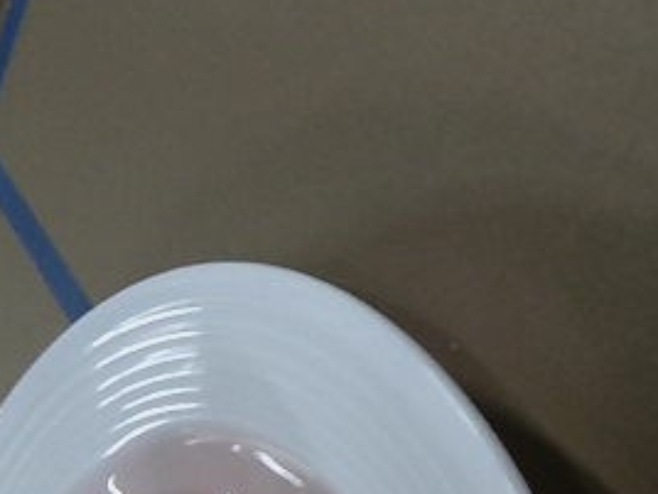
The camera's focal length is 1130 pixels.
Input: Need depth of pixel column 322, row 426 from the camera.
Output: Roughly 17.2 cm
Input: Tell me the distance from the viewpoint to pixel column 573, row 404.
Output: Roughly 18.0 cm
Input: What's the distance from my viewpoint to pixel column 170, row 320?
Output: Roughly 20.7 cm
